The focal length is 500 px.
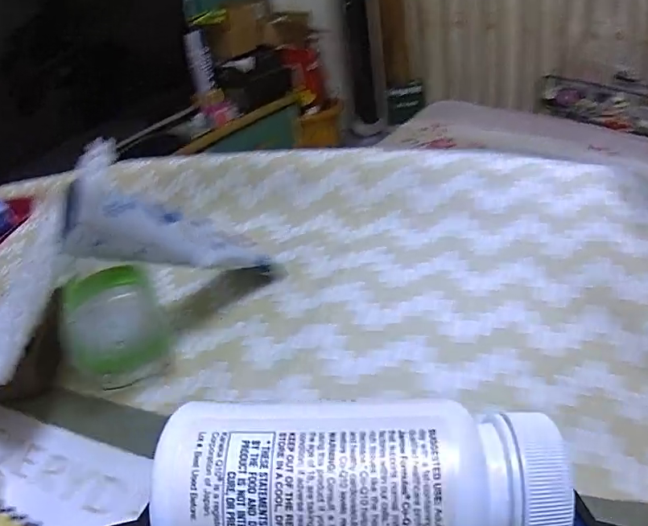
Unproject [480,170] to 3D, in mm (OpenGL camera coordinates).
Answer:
(99, 61, -303)

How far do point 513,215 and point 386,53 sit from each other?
7.878 ft

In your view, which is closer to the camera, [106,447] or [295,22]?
[106,447]

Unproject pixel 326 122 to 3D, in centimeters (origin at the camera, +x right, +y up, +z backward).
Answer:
(0.3, 65.8, -225.2)

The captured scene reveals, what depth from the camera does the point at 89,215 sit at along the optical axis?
192mm

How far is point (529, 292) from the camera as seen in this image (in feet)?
0.755

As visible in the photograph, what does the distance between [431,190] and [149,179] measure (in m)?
0.226

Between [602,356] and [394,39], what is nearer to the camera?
[602,356]

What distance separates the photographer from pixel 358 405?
0.097 metres

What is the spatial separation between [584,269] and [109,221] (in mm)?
228

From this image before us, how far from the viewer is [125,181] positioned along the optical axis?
396 millimetres

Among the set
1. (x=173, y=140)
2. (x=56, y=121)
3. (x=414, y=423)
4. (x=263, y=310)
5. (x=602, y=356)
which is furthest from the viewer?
(x=173, y=140)

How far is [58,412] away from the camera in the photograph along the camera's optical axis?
21.2cm

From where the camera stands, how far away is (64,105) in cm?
150.1

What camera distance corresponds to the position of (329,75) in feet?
7.661

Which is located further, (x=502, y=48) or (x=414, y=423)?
(x=502, y=48)

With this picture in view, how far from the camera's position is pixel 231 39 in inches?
73.55

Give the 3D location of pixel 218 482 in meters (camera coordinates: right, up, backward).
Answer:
(-0.020, -0.040, -0.083)

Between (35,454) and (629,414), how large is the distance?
0.859 ft

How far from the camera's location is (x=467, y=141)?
1.888 meters

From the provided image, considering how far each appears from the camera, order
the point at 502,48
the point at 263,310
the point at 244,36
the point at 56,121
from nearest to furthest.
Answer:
the point at 263,310 → the point at 56,121 → the point at 244,36 → the point at 502,48

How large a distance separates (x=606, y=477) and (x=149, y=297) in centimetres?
19.9

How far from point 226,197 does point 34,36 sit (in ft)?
4.963
